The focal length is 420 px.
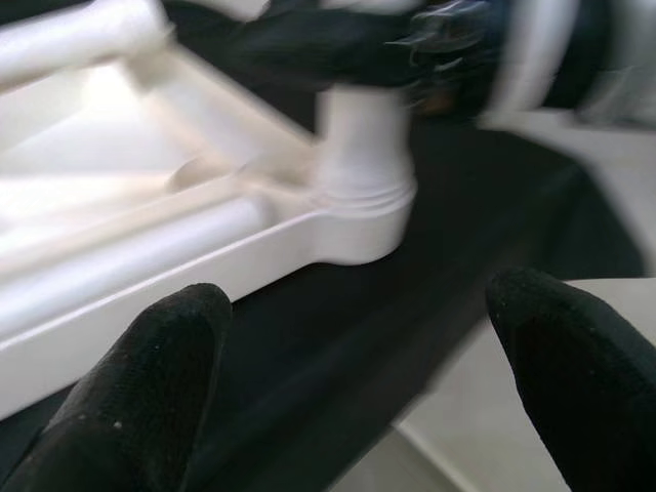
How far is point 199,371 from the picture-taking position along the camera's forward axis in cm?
8.0

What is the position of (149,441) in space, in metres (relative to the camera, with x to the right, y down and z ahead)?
(-0.026, 0.028, 0.061)

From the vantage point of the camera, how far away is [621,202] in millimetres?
355

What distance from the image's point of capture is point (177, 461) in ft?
0.225

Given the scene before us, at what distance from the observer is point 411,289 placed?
0.751 feet

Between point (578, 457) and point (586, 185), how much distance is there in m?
0.329

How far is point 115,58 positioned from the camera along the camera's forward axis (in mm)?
367

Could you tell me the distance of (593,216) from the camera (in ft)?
1.143

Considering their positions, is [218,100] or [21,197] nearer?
[21,197]

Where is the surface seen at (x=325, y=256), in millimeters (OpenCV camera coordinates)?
(-3, 4, 231)

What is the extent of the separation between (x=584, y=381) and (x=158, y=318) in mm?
73

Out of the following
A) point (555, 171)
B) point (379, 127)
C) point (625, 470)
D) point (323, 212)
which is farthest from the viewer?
point (555, 171)

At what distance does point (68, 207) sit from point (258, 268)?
12.7 centimetres

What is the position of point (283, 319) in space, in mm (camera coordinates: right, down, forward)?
(-24, 36, 213)

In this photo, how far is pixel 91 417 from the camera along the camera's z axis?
0.057 m

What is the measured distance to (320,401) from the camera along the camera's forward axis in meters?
0.191

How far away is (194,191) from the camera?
237 millimetres

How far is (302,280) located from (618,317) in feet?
0.563

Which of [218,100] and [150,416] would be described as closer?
[150,416]

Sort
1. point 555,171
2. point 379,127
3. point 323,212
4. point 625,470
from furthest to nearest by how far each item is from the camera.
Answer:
point 555,171
point 323,212
point 379,127
point 625,470

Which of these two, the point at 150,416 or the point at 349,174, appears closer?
the point at 150,416

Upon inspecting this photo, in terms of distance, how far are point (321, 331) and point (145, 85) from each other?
288mm

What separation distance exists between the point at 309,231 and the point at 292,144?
6.6cm
